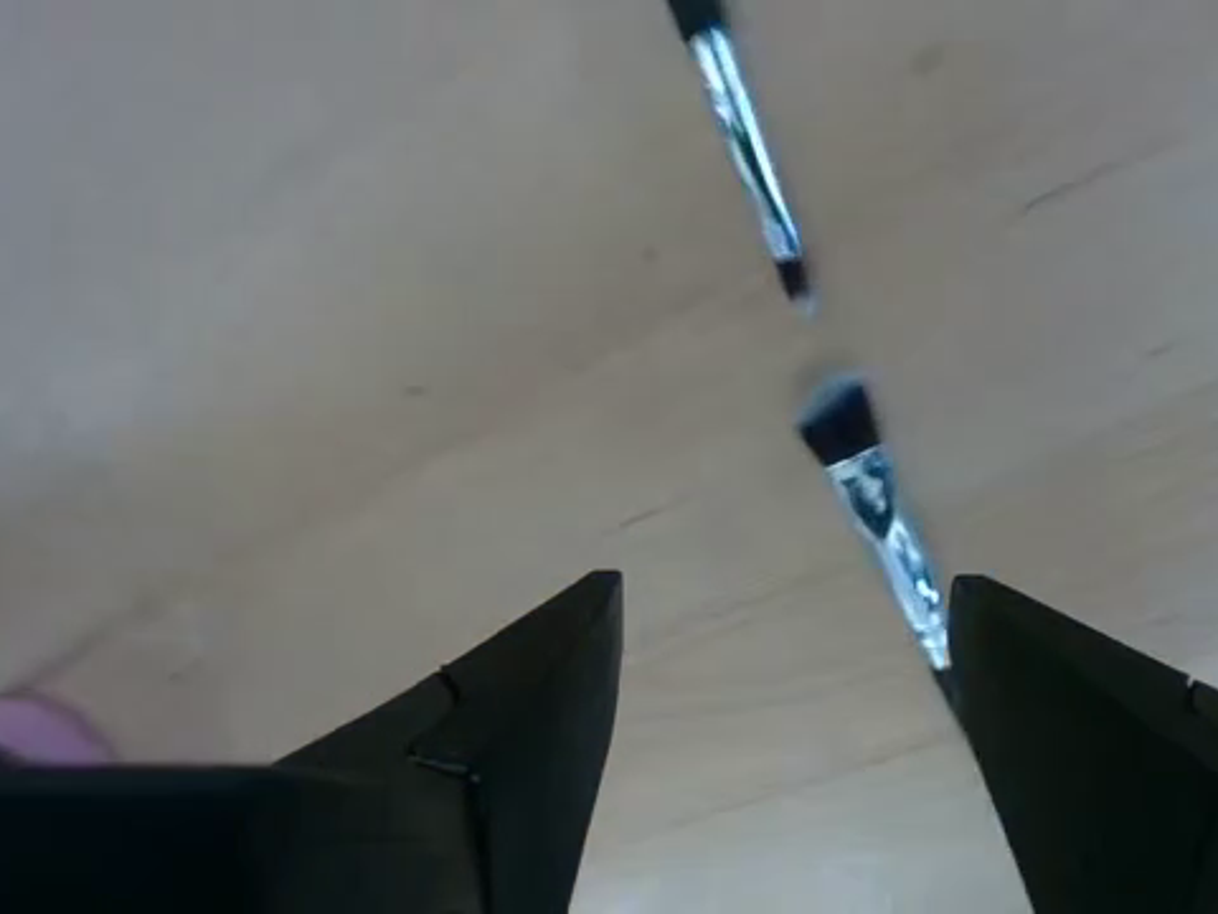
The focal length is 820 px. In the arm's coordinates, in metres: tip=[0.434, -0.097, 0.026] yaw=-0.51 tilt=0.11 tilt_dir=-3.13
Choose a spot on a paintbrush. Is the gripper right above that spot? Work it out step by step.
Paintbrush: at (884, 519)
Spot straight below the gripper: (786, 505)
Offset right in the picture ≈ 0.017 m
Offset up in the picture ≈ -0.001 m
Picture right, in the arm's axes = (cos(yaw), sin(yaw)) = (cos(-0.51), sin(-0.51)) = (0.873, -0.488)
Picture up, in the arm's axes = (-sin(yaw), cos(yaw)) = (0.488, 0.873)
Move = offset right × picture right + offset up × picture up = 0.017 × (0.873, -0.488) + (-0.001) × (0.488, 0.873) = (0.014, -0.009) m
New position = tip + move = (0.434, -0.097) + (0.014, -0.009) = (0.448, -0.106) m
Distance to move = √(0.014² + (-0.009)²) = 0.017 m
Lined up (within 0.02 m)? 0.017 < 0.02, so yes
